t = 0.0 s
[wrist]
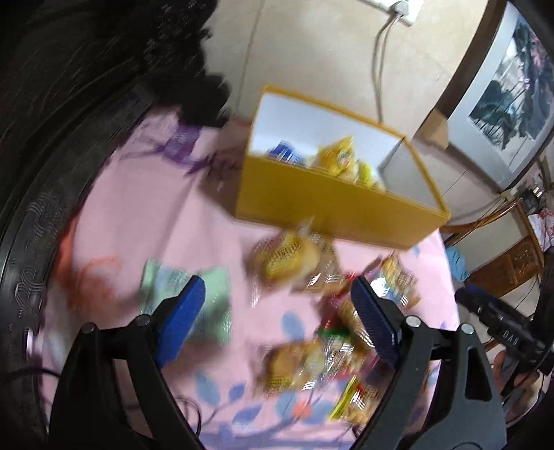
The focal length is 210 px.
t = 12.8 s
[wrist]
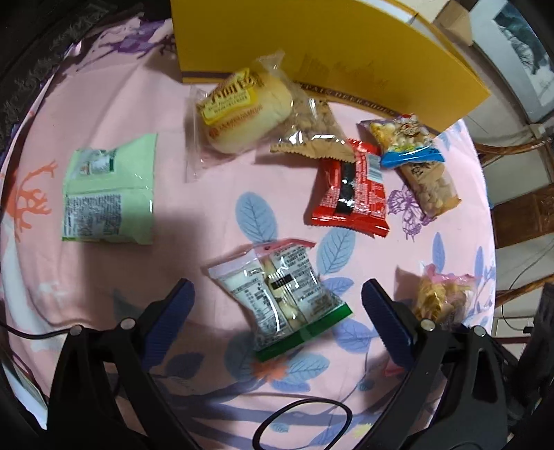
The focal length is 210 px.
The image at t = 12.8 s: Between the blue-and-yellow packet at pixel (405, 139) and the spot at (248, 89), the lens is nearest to the spot at (248, 89).
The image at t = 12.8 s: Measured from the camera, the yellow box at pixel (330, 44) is 12.7 centimeters away.
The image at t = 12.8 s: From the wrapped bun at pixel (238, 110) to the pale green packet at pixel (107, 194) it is 11.5 centimeters.
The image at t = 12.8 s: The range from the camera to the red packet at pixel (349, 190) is 14.8 centimeters.
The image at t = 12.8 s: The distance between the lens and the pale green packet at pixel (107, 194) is 12.2 centimeters.
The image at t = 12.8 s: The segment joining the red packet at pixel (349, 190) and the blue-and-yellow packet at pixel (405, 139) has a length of 9.1 centimeters.
